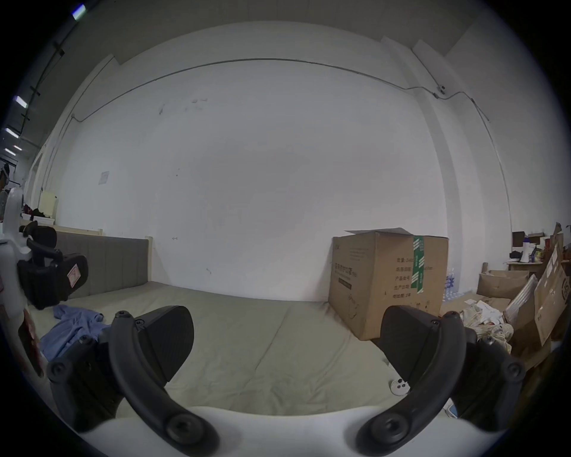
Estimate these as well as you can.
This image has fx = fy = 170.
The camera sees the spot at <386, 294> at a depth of 0.623 m.
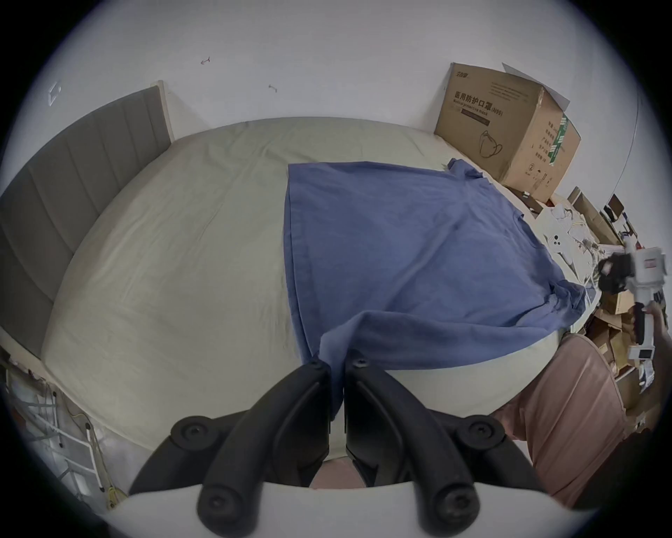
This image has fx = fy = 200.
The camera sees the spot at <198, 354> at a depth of 0.168 m.
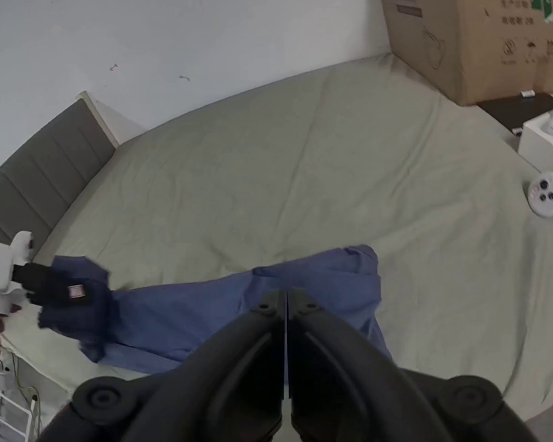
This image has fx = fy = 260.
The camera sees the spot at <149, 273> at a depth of 0.468 m.
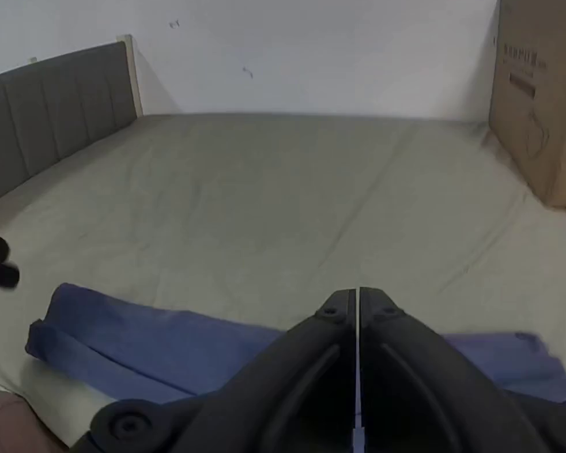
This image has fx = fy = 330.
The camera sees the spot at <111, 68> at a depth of 1.180 m.
